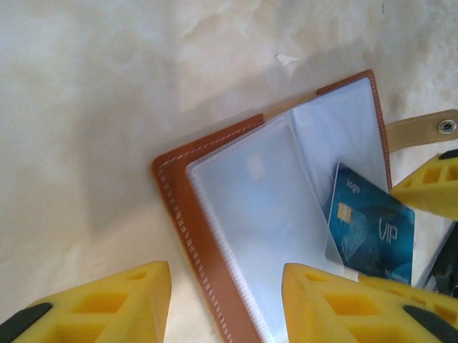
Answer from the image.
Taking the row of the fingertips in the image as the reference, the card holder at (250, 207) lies above it.
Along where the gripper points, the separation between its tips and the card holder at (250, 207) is 4 centimeters.
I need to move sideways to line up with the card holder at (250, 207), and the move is 1 centimeter to the right.
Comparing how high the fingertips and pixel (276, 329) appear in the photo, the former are higher.
